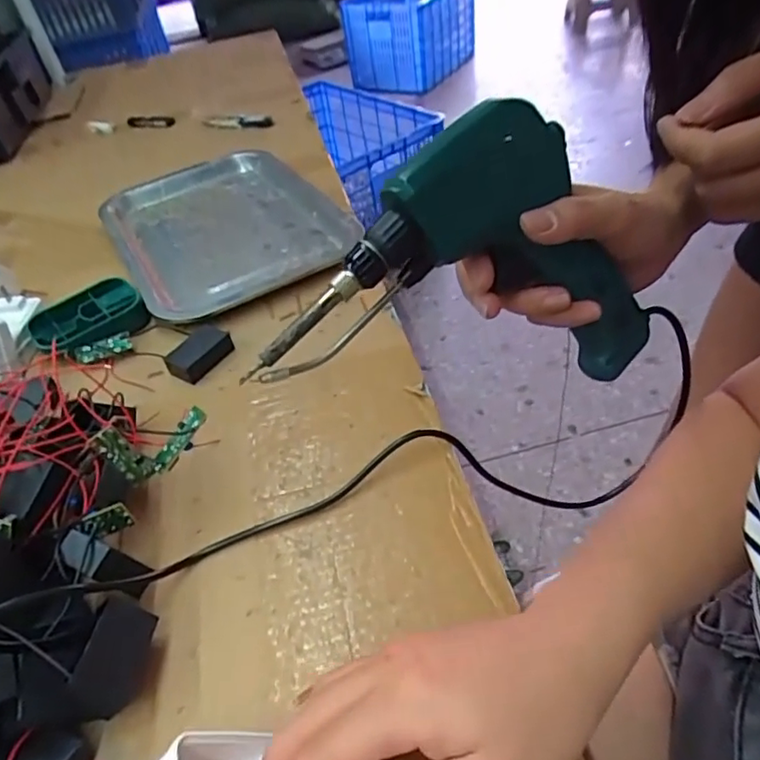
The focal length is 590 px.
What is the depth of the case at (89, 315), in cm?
51.0
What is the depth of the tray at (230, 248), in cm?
62.0
